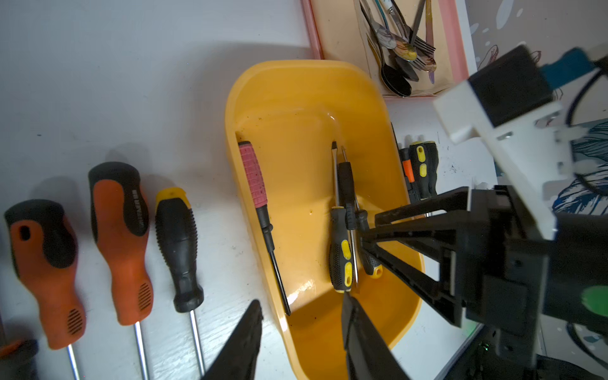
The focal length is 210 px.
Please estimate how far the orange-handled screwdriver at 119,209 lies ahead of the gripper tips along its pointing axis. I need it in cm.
5.1 centimetres.
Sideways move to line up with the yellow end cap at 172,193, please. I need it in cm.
Left: 9.5 centimetres.
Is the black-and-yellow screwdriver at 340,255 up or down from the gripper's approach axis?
Down.
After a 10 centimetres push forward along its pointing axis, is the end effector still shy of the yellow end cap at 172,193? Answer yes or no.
No.
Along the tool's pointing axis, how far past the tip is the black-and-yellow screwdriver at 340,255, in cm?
10.5 centimetres.
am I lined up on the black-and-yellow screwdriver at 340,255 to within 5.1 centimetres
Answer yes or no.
No.
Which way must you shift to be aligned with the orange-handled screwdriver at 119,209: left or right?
Left.
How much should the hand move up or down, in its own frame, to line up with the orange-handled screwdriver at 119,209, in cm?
Up: 1.6 centimetres.
